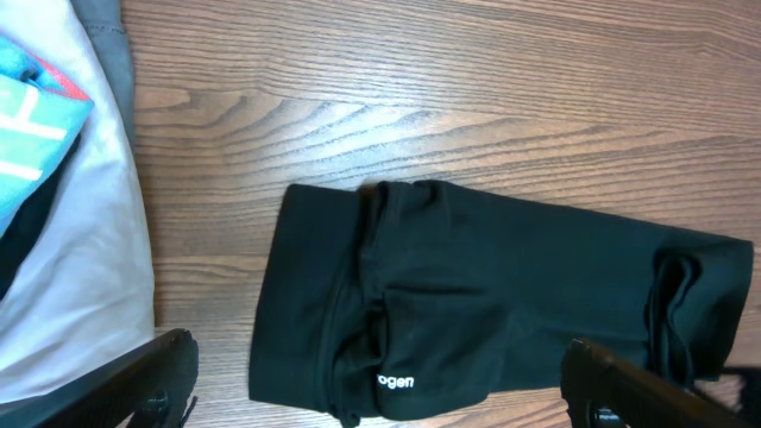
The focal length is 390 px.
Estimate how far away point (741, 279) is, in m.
0.42
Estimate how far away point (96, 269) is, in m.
0.23
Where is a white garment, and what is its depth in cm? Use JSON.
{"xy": [77, 301], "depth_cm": 22.5}
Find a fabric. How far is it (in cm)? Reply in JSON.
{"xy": [440, 281], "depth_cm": 33.6}
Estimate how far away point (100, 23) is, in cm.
24.0
